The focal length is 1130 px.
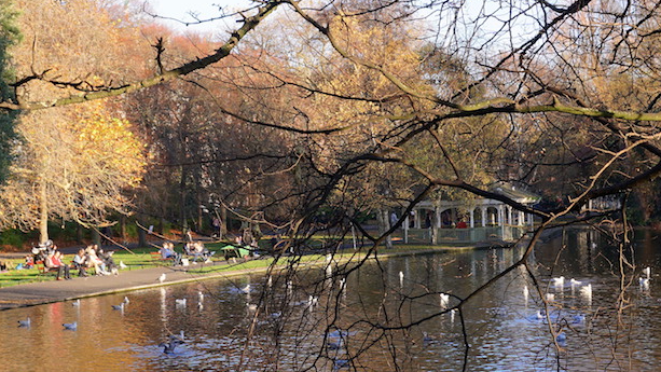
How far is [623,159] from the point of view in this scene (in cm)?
567

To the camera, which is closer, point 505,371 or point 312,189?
point 312,189

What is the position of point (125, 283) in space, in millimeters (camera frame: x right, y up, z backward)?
(-6193, -2924, -34453)

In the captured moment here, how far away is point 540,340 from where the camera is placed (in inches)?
827

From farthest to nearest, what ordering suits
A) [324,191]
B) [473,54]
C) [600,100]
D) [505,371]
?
[505,371] → [473,54] → [600,100] → [324,191]

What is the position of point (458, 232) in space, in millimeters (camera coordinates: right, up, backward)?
(5879, -2113, -52039)

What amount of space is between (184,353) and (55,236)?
1545 inches

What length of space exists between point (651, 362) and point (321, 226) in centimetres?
1502

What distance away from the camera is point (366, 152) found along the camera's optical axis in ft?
14.3

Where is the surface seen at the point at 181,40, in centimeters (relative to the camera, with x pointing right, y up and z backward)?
(-796, 779, -6033)

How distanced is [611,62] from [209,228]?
66943mm

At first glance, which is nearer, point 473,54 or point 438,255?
point 473,54

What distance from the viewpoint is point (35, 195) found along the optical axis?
3704 cm

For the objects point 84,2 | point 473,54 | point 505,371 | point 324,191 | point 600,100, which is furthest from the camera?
point 84,2

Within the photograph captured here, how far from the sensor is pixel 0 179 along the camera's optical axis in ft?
75.3

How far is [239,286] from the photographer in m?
32.6

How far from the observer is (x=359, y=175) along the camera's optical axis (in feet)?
17.8

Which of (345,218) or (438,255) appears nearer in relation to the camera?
(345,218)

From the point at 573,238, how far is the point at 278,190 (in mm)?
54229

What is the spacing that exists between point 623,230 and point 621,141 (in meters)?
0.67

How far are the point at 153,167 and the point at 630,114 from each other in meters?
45.7

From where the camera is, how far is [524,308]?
26.2 meters

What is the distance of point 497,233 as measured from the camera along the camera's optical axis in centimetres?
5260
